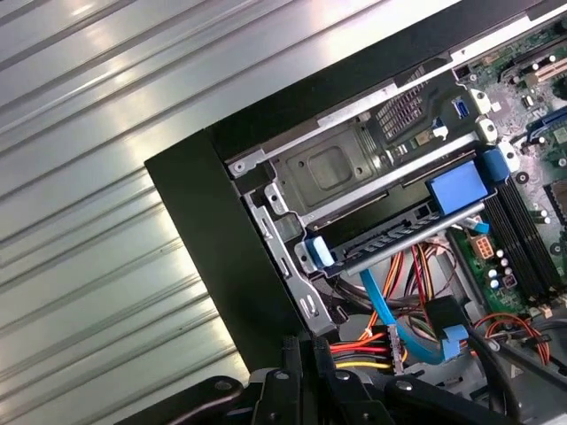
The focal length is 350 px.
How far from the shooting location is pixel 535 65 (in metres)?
0.318

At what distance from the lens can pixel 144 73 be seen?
349 mm

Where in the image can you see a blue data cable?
(385,312)

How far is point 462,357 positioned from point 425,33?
25.0 cm

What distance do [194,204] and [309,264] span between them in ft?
0.223

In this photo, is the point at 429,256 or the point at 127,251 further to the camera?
the point at 127,251

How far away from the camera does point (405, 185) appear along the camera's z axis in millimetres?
193

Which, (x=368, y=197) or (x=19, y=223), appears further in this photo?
(x=19, y=223)

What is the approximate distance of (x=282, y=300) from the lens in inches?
6.89

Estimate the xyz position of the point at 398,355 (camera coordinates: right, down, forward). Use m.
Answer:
(0.055, 0.067, 0.168)

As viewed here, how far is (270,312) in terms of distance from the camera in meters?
0.175

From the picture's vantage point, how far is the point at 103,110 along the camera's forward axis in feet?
1.149

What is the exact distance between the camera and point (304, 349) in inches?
5.62

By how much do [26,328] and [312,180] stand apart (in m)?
0.326

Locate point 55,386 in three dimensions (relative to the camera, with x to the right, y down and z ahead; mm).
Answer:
(-231, 172, 350)

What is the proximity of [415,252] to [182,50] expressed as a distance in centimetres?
29.5

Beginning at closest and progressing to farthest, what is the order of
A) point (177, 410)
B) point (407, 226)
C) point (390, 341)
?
point (177, 410)
point (390, 341)
point (407, 226)

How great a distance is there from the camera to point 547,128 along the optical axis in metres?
0.329
